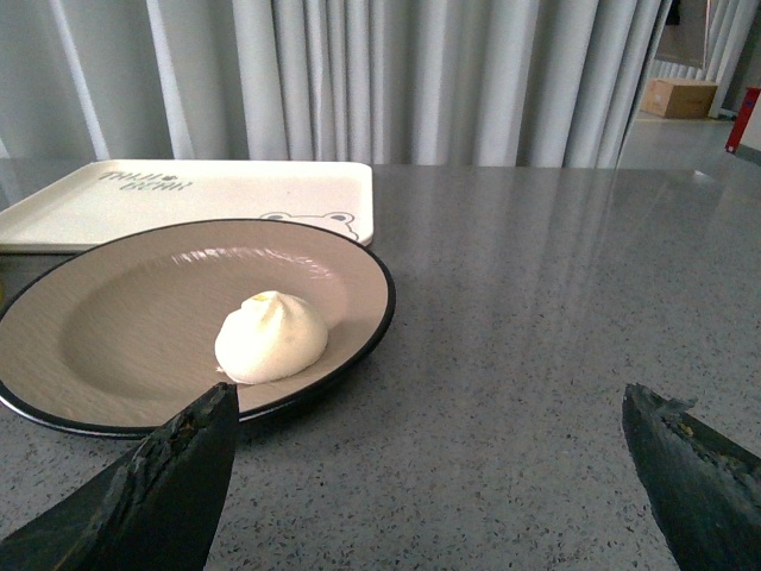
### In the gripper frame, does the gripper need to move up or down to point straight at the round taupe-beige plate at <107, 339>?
down

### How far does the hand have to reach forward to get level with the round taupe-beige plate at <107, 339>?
15.5 centimeters

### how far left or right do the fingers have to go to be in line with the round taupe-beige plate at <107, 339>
left by 17.4 centimeters

